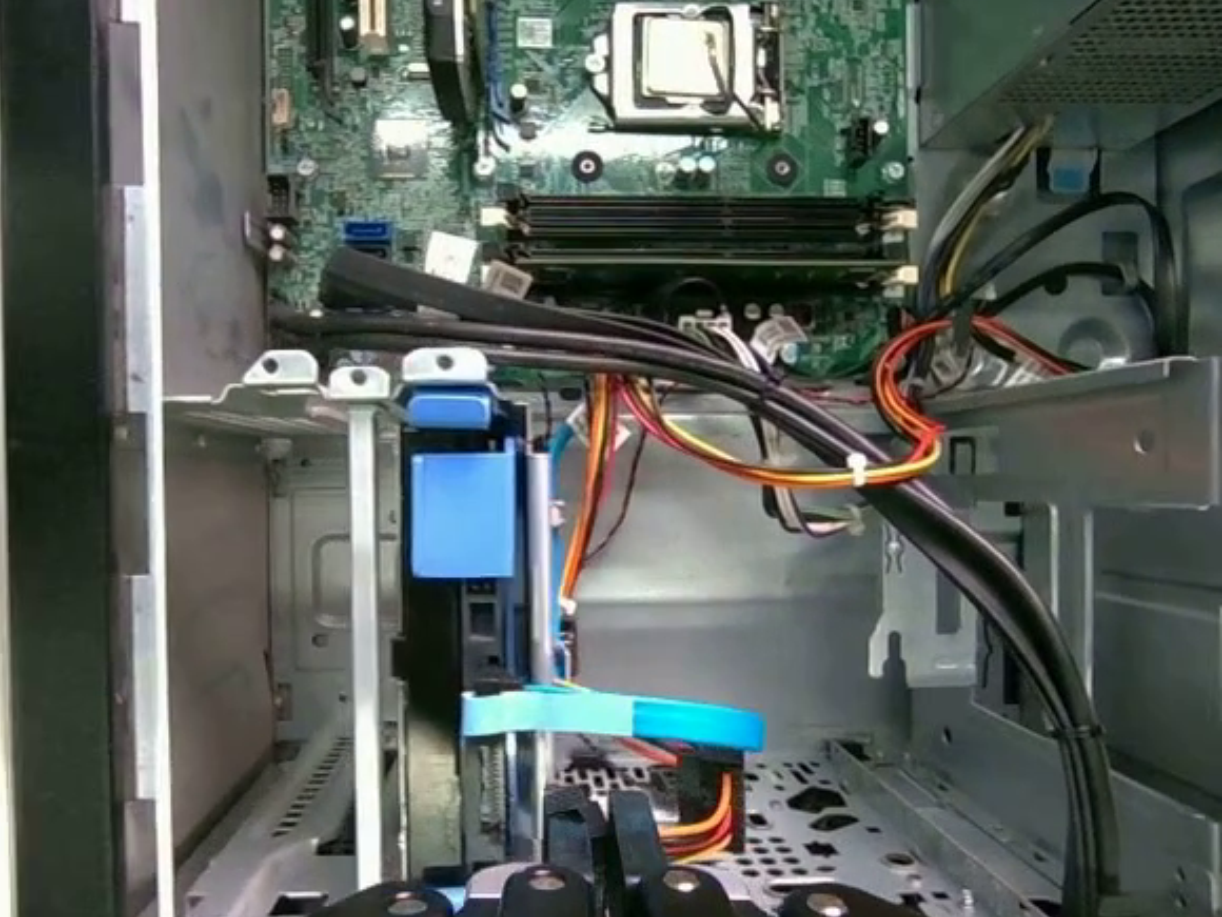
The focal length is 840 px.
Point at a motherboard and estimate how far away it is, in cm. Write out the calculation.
Position in the image: (662, 146)
Endpoints: (268, 174), (909, 174)
Apparent span = 909 − 268 = 641 px
Actual span ≈ 24.0 cm
Distance from the camera = focal length × actual span / apparent span = 840 × 24.0 / 641 = 31.5 cm
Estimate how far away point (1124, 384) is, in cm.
20.7
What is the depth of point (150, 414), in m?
0.162
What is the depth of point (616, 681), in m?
0.333
